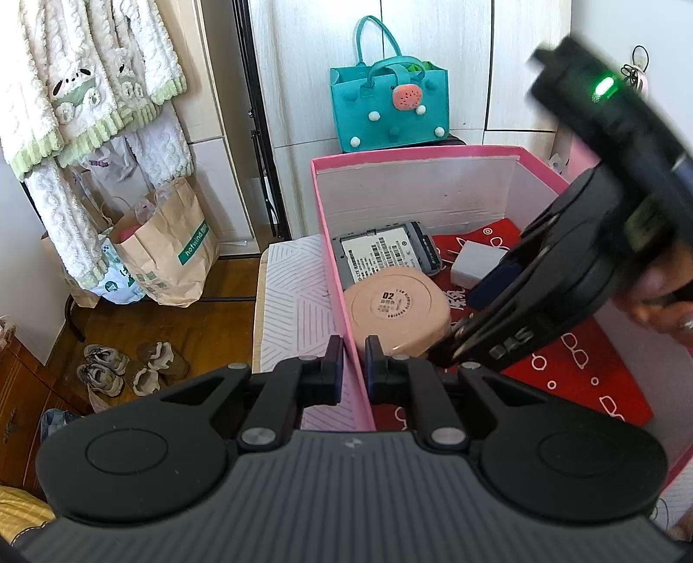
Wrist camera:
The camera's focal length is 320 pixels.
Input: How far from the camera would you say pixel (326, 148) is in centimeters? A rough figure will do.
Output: Pixel (326, 148) lies at roughly 99 cm from the camera.
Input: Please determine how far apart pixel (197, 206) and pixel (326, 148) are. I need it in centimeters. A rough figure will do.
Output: Measured in 3D, the distance from pixel (197, 206) to pixel (326, 148) is 48 cm.
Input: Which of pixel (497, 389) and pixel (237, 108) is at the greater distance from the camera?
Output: Of pixel (497, 389) and pixel (237, 108), the one with the larger depth is pixel (237, 108).
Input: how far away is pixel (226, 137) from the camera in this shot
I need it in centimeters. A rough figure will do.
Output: The estimated depth of pixel (226, 137) from the camera is 101 cm.
